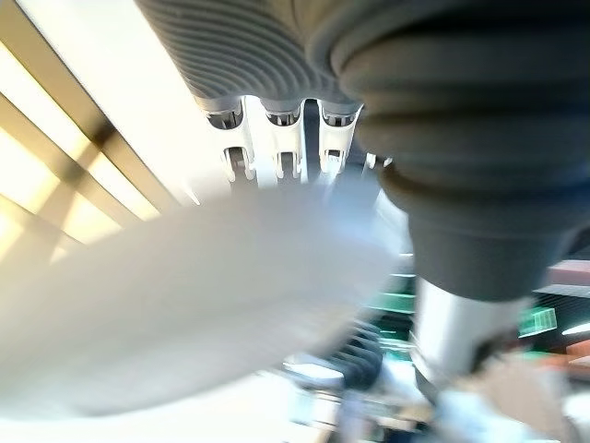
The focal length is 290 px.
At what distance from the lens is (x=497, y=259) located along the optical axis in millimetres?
76

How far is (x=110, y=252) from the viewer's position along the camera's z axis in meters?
0.099

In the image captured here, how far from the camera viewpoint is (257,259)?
10.8 centimetres

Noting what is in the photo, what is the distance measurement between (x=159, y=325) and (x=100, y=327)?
20 millimetres

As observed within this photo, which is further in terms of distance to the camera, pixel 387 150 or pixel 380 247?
pixel 380 247

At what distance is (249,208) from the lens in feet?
0.342

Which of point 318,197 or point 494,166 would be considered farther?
point 318,197

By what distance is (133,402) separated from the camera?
115 mm

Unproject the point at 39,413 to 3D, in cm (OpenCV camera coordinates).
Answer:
(-10.1, 6.7, 11.0)

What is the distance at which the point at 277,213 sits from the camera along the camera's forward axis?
0.350 feet

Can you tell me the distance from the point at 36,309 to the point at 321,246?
103mm

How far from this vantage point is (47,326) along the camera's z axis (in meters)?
0.102

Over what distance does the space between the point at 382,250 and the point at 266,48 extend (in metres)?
0.083

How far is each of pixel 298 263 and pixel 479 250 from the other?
6.0 cm

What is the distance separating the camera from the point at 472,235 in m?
0.072

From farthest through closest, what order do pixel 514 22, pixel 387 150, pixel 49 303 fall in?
pixel 49 303, pixel 387 150, pixel 514 22

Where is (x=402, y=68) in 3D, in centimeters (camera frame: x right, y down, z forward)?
(1.7, -2.9, 5.0)

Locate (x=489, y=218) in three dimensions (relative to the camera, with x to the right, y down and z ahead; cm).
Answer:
(4.3, -0.4, 6.5)

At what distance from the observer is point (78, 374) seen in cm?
10.9

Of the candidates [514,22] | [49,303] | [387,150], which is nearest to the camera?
[514,22]

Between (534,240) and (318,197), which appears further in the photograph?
(318,197)

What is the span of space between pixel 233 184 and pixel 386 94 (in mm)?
60

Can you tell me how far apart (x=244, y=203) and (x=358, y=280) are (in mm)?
55
